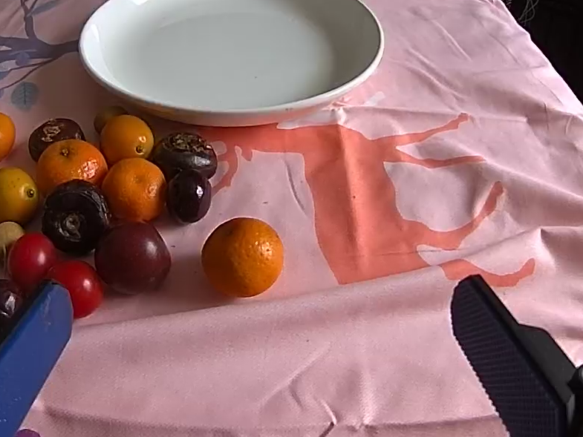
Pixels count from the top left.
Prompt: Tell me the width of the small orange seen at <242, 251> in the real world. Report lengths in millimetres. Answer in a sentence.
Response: The real width of the small orange seen at <242, 251> is roughly 40 millimetres.

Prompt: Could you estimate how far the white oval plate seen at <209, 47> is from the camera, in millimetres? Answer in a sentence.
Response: From where the picture was taken, the white oval plate seen at <209, 47> is about 390 millimetres away.

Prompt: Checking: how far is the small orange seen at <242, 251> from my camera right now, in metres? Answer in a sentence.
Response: The depth of the small orange seen at <242, 251> is 0.210 metres.

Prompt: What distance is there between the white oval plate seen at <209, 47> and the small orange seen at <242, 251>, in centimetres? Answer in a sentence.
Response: Measured in 3D, the distance from the white oval plate seen at <209, 47> to the small orange seen at <242, 251> is 23.0 centimetres.

